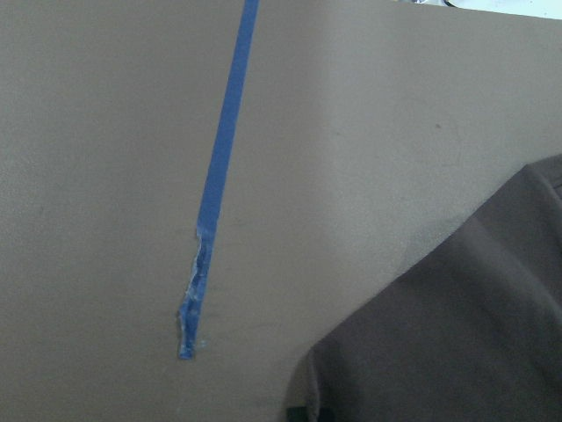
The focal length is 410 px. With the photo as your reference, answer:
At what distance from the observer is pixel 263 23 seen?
0.277m

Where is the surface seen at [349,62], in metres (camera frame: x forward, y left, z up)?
(0.262, -0.043, 0.097)

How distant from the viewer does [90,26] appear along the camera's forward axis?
10.48 inches

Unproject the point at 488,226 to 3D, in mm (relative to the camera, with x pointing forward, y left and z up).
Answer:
(208, -106, -7)

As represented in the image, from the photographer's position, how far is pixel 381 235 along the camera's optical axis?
7.95 inches

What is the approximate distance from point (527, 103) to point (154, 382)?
0.857 ft

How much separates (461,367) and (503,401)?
0.066 feet

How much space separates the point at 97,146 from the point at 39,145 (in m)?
0.030

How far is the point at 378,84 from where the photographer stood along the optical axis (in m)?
0.254

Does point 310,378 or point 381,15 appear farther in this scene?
point 381,15

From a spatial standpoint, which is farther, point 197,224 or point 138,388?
point 197,224

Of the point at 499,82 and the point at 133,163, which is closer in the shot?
the point at 133,163

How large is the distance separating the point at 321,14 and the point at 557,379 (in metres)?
0.254

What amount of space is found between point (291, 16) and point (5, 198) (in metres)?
0.209

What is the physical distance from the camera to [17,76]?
9.50 inches

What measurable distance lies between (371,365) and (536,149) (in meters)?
0.161

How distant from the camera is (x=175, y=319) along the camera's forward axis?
0.176m

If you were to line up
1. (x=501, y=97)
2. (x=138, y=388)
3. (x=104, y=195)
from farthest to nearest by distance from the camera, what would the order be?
(x=501, y=97), (x=104, y=195), (x=138, y=388)

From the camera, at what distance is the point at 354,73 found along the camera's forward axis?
257mm

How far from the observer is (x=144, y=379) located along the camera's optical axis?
164 millimetres

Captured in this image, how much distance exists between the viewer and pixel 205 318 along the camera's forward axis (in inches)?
6.97

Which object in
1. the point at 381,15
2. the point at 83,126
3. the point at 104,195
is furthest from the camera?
the point at 381,15

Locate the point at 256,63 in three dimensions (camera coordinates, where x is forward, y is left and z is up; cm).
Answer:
(25.7, 1.5, 9.4)
